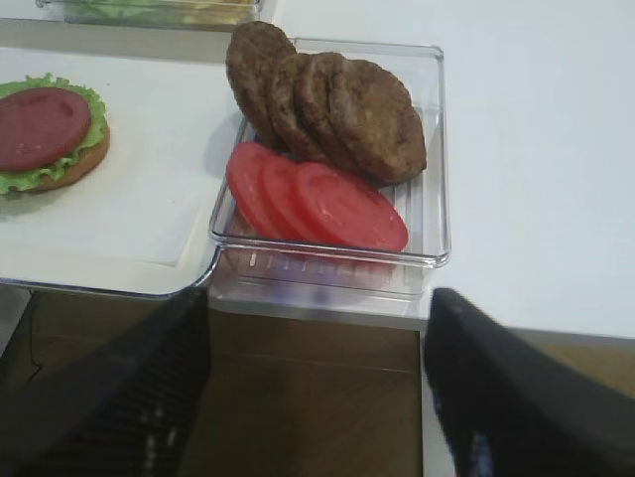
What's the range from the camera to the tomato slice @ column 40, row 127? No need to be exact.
13 in
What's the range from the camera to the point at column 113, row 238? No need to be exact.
12 in
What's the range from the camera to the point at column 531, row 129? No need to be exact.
15 in
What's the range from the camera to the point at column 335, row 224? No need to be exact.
11 in
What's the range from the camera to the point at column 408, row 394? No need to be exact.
40 in
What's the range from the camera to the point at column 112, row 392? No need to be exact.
3 in
